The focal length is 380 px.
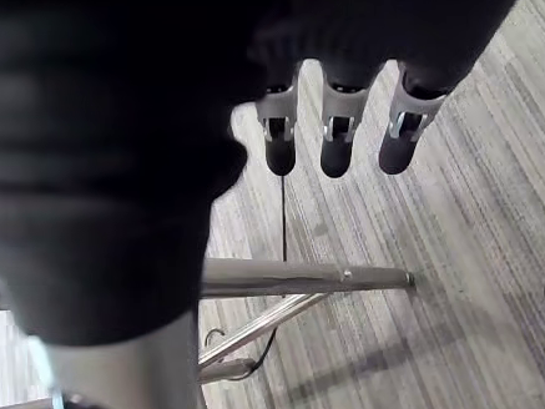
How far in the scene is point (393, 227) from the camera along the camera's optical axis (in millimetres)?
660

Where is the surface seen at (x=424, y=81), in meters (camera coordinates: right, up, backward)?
(0.042, 0.034, -0.109)

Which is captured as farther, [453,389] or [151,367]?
[453,389]

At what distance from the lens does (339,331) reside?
694 mm

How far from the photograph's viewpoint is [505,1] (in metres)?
0.07

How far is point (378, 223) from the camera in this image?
680 mm

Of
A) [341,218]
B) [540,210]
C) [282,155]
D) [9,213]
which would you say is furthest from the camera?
[341,218]

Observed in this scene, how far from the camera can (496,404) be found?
523 millimetres

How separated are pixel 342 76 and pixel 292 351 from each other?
73.3 cm

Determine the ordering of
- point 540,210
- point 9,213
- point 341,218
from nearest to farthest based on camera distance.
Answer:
1. point 9,213
2. point 540,210
3. point 341,218

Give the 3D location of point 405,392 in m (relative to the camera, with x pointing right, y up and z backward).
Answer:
(0.223, -0.315, -0.604)

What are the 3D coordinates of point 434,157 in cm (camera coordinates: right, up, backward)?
(27.0, 7.7, -63.7)

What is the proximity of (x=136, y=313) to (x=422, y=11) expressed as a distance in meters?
0.07

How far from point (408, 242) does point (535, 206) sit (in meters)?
0.19

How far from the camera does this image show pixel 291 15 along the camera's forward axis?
2.63 inches

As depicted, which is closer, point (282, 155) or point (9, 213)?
point (9, 213)

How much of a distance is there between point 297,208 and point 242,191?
0.17 m

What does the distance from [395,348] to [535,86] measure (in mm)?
456

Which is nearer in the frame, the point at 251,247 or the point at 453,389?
the point at 453,389

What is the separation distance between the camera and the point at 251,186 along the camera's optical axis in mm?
892

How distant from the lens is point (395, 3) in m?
0.07

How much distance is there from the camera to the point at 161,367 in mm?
70

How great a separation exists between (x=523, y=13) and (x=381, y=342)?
22.22 inches
